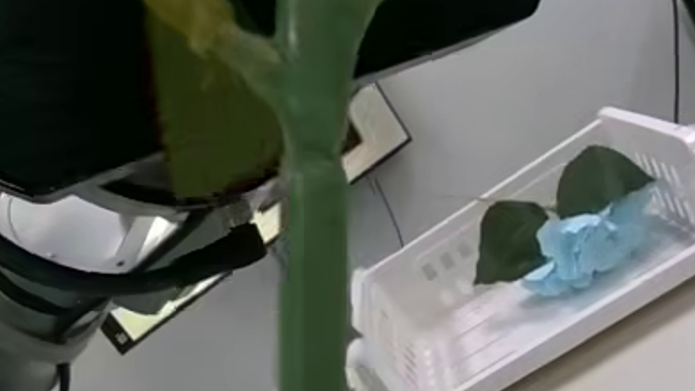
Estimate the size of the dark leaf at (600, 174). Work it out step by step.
Actual span ≈ 8.0 cm
Edge pixels: (557, 199), (628, 160)
Apparent span = √((628 - 557)² + (199 - 160)²) = 81 px
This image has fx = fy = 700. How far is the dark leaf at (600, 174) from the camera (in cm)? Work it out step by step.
Depth = focal length × actual span / apparent span = 700 × 8.0 / 81 = 69.1 cm
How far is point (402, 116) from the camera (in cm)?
230.6
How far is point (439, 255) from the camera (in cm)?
85.5
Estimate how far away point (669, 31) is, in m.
2.255
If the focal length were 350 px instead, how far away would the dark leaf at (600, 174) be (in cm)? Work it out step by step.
Depth = focal length × actual span / apparent span = 350 × 8.0 / 81 = 34.6 cm
